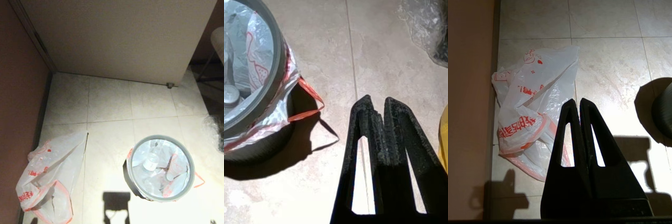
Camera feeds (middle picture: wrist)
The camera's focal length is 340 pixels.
Estimate how far the surface at (248,9) lies from the surface at (425,31) in the physical scene. A rough figure will do. 44 centimeters
quick q: the surface at (245,51) farther from cam than the surface at (289,16)? nope
Of the surface at (435,41) and the surface at (248,9), which sits deeper in the scene? the surface at (435,41)
How far apart are the surface at (435,41) and the surface at (289,16) in real space, point to point? A rough figure will do. 35 centimeters
Not the pixel distance, the real one: how far is the surface at (333,152) from the surface at (431,130)? A rough figure will do. 22 centimeters
So how far away from us is the surface at (431,130) in this picture? A rough figure will do. 73 centimeters
